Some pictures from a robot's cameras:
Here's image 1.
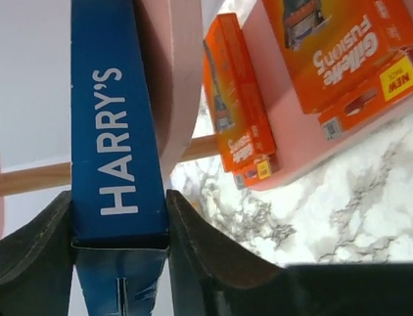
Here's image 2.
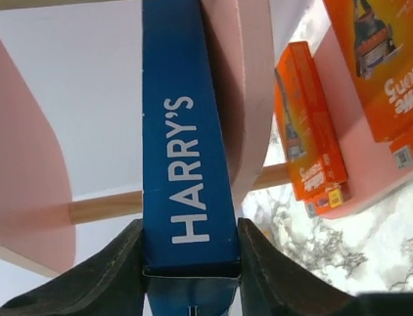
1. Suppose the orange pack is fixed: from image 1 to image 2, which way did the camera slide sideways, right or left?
left
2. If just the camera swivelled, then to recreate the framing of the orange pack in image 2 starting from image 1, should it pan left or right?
left
